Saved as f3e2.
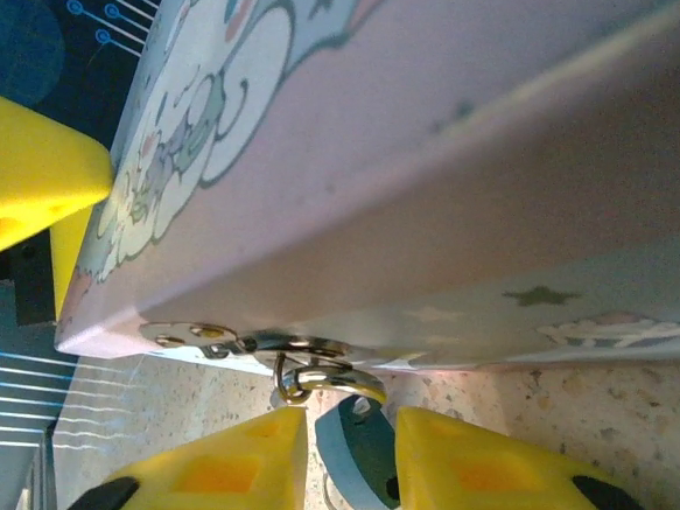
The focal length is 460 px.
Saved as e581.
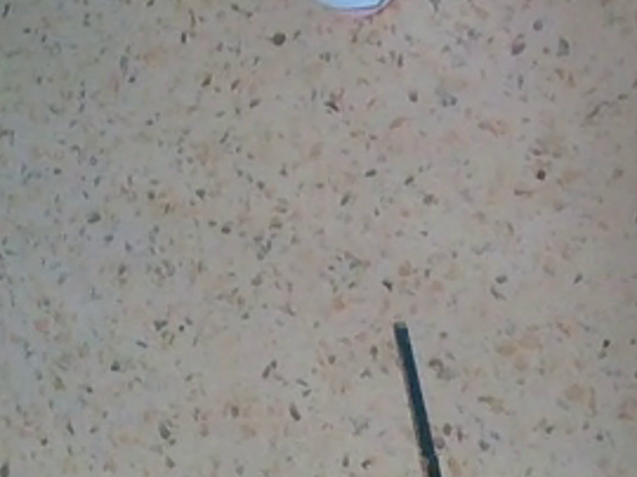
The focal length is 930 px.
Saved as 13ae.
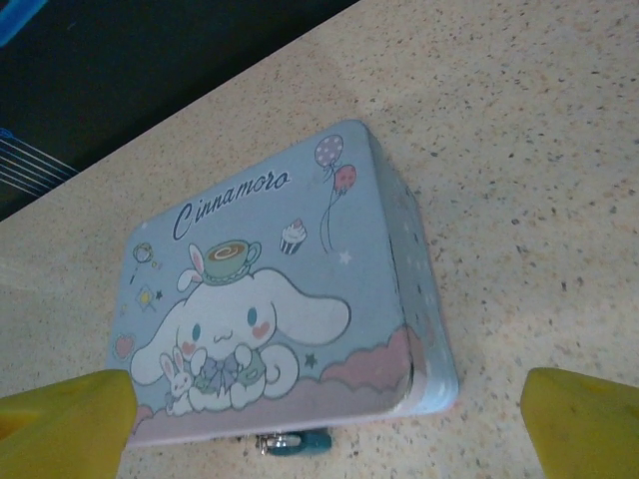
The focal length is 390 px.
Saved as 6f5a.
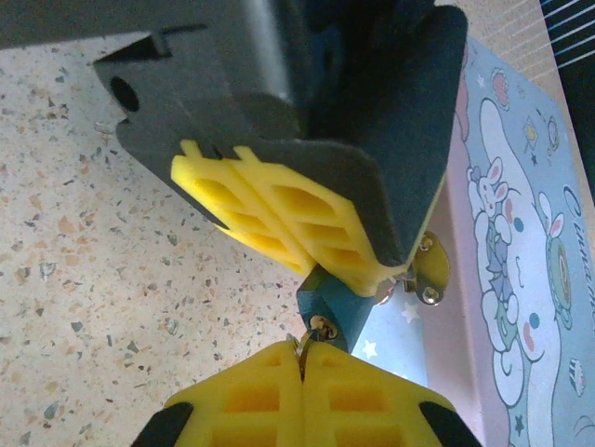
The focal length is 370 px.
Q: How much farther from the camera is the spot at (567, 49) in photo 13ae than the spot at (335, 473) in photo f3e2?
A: 11.7 cm
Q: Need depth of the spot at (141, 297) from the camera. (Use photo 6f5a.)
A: 12.1 cm
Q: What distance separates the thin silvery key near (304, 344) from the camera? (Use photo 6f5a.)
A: 8.8 cm
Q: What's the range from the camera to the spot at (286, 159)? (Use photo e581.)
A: 21.7 cm
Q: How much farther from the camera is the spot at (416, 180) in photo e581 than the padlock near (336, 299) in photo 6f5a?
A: 10.5 cm
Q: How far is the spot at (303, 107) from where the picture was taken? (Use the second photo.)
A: 21.6 cm
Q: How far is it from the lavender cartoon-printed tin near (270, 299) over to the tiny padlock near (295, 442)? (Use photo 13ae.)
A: 7.4 cm
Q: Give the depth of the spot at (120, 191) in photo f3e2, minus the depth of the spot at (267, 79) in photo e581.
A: -11.0 cm
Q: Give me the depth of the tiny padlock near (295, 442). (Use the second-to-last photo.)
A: 18.7 cm
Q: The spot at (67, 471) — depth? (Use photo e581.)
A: 24.7 cm
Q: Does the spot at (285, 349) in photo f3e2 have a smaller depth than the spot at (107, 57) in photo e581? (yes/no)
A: yes
